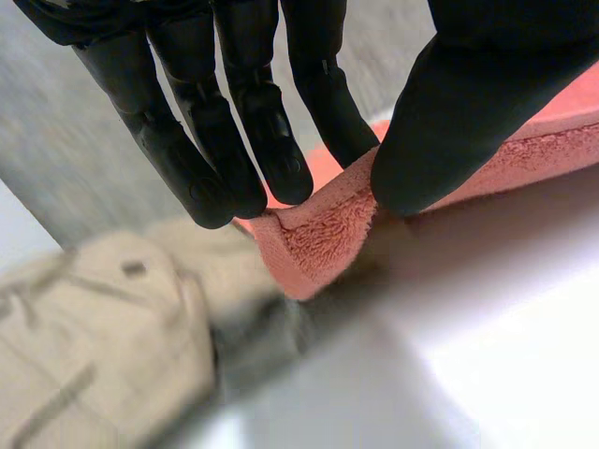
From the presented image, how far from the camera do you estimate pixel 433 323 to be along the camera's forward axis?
19.9 centimetres

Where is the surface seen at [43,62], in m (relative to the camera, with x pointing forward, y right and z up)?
(0.518, -0.366, 0.236)

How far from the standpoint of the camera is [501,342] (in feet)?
0.58

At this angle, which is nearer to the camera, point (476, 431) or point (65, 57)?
point (476, 431)

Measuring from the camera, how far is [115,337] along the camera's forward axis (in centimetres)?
24.3

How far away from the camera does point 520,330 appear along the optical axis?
178 millimetres

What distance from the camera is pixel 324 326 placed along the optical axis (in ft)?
0.74

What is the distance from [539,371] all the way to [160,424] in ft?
0.63

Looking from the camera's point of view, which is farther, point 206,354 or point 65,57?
point 65,57

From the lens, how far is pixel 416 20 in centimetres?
60.2

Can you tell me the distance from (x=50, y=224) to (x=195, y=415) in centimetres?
53.8

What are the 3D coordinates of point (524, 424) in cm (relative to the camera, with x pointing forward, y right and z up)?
(14.9, 9.2, -8.1)

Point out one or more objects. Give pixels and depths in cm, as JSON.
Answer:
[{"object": "worktop", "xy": [487, 365], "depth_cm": 17.2}, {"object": "beige garment", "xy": [84, 355], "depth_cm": 23.9}]

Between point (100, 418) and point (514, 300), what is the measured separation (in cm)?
23.2

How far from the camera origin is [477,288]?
0.671 feet

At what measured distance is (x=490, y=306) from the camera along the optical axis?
0.634 feet

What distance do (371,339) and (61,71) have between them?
58.1 centimetres

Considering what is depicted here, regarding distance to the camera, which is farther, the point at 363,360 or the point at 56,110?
the point at 56,110
